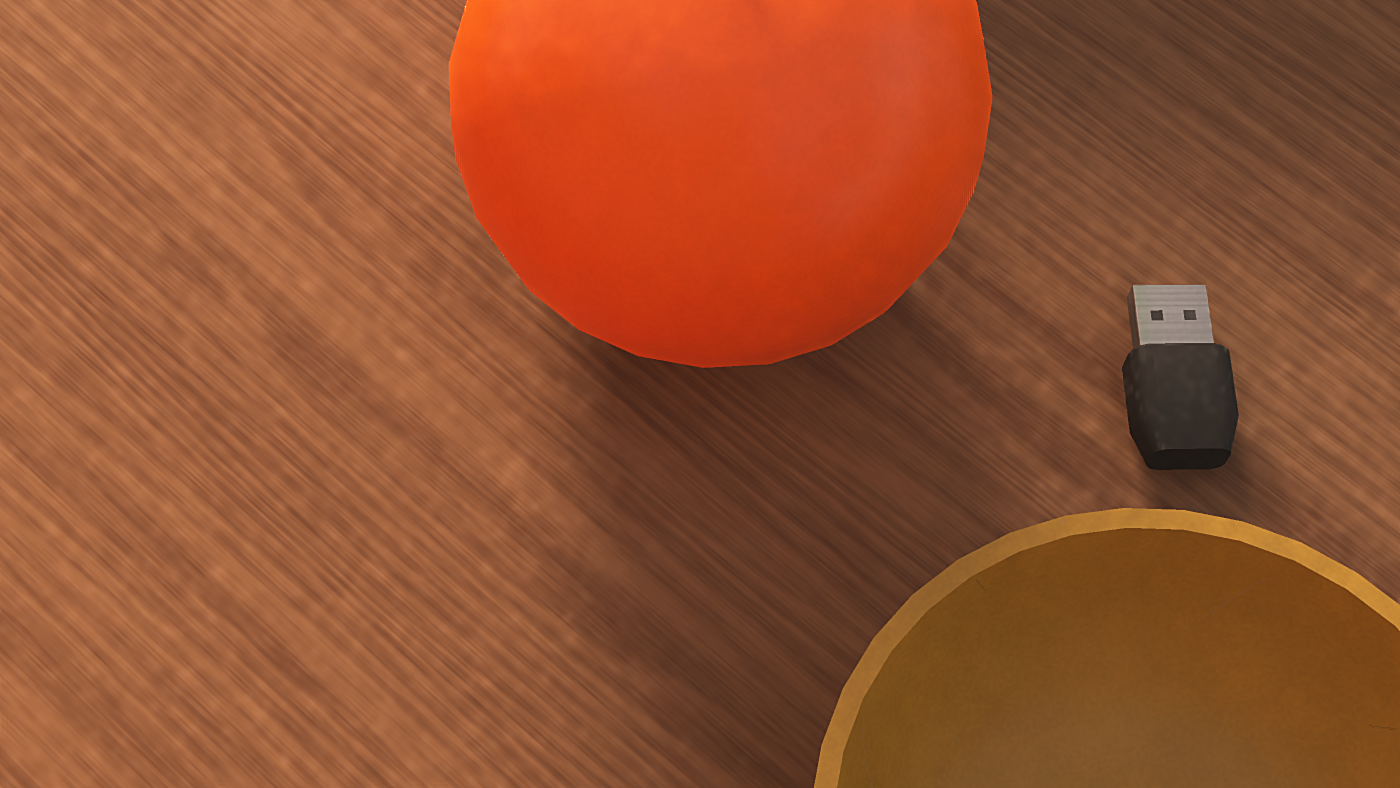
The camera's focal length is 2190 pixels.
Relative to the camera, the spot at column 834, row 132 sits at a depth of 29 centimetres.
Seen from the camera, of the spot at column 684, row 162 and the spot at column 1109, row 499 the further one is the spot at column 1109, row 499.
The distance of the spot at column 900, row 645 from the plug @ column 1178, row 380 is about 7 centimetres.
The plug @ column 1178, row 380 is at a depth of 34 centimetres.
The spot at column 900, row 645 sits 30 centimetres from the camera.
